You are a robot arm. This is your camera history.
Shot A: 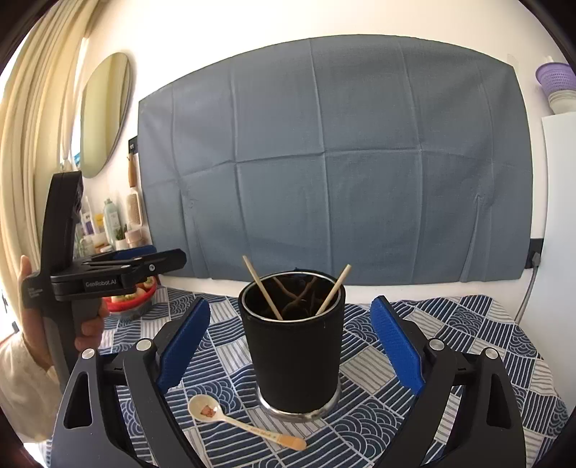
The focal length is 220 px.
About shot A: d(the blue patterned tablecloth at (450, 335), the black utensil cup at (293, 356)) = 12.4 inches
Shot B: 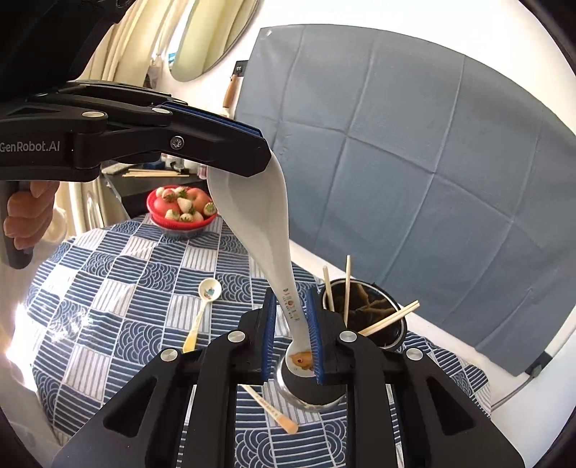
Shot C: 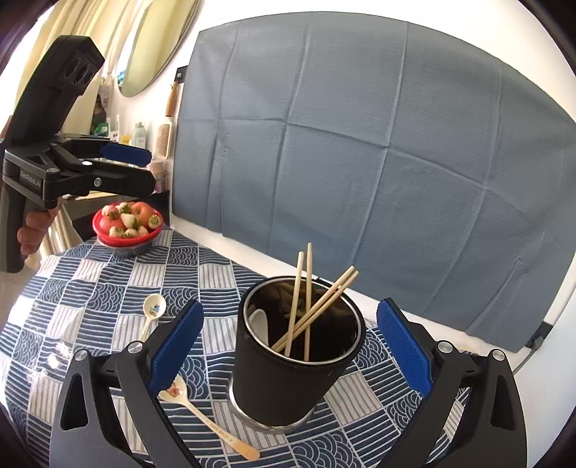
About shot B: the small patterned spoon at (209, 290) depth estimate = 14.8 inches
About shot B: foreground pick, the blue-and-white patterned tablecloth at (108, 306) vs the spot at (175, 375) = the spot at (175, 375)
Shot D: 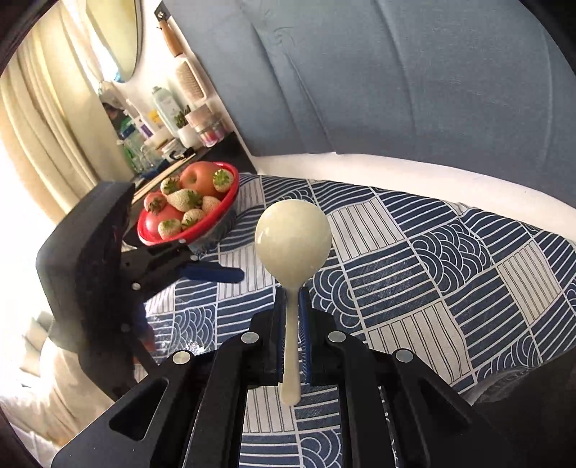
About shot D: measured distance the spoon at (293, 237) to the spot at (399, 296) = 4.9 inches
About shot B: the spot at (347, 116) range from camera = 16.6 inches
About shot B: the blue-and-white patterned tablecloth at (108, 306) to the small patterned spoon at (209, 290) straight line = 7.6 inches
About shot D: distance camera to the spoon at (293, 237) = 4.2 inches
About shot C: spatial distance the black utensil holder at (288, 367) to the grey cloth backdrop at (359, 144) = 14.7 inches
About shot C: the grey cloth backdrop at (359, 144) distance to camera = 14.3 inches
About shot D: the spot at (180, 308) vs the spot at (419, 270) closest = the spot at (419, 270)
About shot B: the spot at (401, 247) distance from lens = 17.2 inches
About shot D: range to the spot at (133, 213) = 16.5 inches
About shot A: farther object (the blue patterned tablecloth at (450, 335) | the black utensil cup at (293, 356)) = the blue patterned tablecloth
